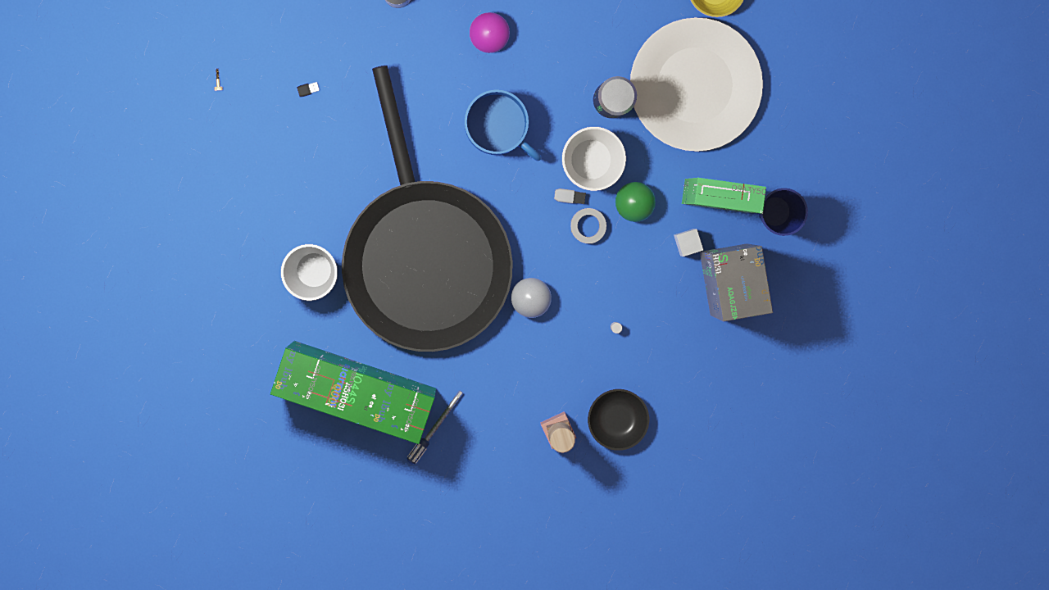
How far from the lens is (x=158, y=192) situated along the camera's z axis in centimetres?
320.8

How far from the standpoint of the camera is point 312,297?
122.59 inches

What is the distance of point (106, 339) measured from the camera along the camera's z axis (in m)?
3.215

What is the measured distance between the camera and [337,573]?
10.623 ft

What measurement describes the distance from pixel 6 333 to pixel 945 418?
1.344 m

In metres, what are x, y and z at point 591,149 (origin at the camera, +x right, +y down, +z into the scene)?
(0.095, -0.207, 3.218)

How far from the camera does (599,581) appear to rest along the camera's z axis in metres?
3.248

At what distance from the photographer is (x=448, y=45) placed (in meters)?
3.210

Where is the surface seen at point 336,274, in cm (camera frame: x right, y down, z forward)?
(-25.8, -2.8, 311.3)

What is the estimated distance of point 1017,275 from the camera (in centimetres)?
324.6

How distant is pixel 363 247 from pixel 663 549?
1.999 ft

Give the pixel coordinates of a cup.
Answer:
[784, 211]

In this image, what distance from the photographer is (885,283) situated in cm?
324.1

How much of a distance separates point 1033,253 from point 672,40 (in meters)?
0.601

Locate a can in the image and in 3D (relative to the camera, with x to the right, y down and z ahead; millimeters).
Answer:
[615,97], at (123, -269, 3086)

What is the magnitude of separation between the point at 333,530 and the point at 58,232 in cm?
57.6
